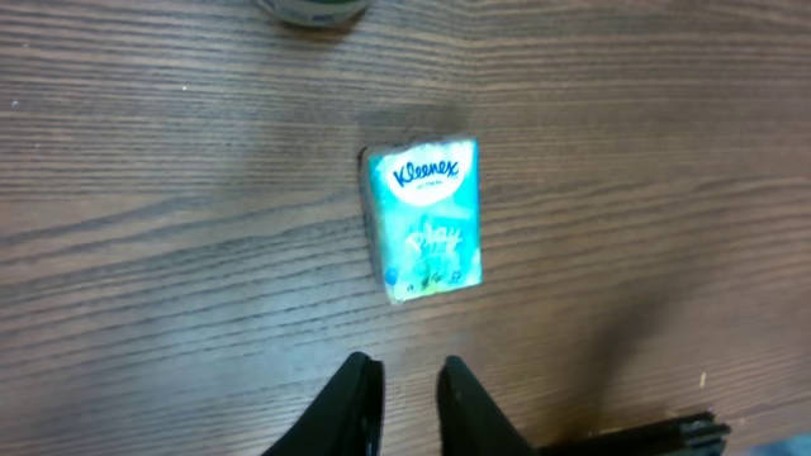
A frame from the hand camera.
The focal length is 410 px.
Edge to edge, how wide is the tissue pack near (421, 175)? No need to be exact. 5 cm.
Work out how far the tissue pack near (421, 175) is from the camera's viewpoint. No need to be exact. 18 cm.
